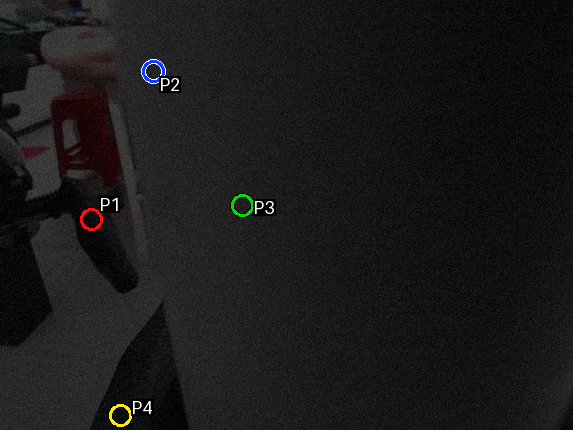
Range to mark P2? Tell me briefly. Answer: About 5.1 centimetres from the camera.
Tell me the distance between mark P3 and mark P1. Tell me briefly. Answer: ~21.4 centimetres
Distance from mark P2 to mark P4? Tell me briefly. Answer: They're about 4.6 centimetres apart.
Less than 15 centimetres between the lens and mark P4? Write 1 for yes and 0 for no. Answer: 1
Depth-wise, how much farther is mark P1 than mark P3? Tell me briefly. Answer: It's 18.9 centimetres farther away.
